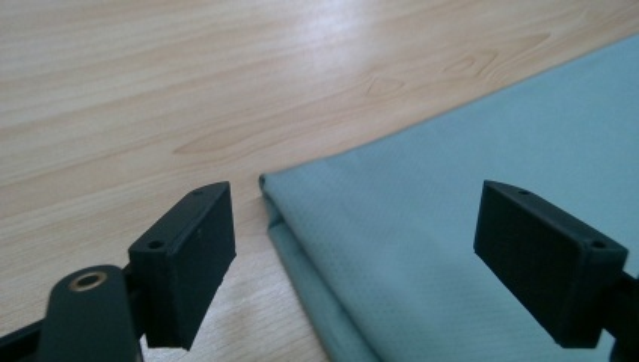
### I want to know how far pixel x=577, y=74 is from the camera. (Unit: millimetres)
265 mm

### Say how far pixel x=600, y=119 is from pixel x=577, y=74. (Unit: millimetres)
46 mm

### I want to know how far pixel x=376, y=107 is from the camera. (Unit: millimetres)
215 mm

